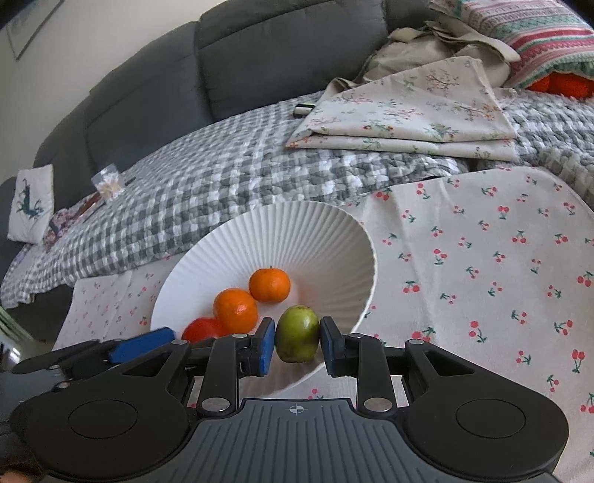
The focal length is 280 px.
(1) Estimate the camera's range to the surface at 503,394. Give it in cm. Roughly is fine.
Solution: Estimated at 5 cm.
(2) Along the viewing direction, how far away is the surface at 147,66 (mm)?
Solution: Depth: 685 mm.
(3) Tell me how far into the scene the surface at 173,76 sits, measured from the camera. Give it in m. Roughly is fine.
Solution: The surface at 173,76 sits about 0.69 m away.
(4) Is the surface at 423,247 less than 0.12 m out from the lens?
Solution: No.
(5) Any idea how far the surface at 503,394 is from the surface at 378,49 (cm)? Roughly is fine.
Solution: I'd say 77 cm.
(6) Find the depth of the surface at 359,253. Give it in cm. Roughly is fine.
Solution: Approximately 21 cm.
